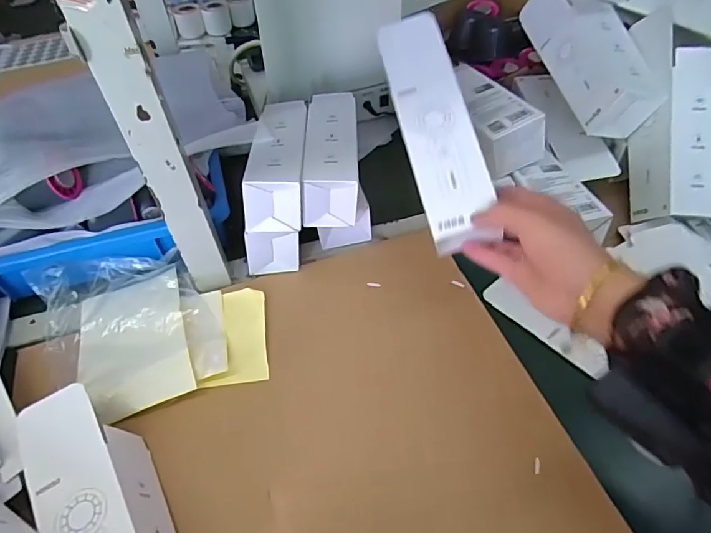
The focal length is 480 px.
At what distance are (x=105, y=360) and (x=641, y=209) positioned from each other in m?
0.64

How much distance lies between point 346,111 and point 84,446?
0.45 m

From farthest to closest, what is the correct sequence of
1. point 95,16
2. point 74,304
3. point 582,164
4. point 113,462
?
point 582,164, point 74,304, point 113,462, point 95,16

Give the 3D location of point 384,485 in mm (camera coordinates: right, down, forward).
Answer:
(26, 200, 444)

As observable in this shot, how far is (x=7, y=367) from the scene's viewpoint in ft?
1.71

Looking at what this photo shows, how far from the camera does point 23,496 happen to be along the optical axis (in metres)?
0.38

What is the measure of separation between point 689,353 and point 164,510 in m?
0.41

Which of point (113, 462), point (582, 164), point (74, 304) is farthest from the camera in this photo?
point (582, 164)

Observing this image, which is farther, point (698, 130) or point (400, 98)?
point (698, 130)

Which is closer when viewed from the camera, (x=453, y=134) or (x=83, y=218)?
(x=453, y=134)

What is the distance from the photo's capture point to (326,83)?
72.2cm

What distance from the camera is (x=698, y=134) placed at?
0.55 meters

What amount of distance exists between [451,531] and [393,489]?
0.06 meters

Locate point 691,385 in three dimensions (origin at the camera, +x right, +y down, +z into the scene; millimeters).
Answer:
(209, 74, 311)

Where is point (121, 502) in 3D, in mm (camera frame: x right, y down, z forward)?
(-182, 184, 370)

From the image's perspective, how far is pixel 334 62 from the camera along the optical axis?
0.71m

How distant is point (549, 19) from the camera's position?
2.139 ft

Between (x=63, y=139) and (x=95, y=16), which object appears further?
(x=63, y=139)

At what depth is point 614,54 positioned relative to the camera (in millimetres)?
582

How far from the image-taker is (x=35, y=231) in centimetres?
54.2

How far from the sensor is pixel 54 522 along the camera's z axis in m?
0.36

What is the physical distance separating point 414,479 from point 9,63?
1.18 meters

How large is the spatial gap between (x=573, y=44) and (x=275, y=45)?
387 mm
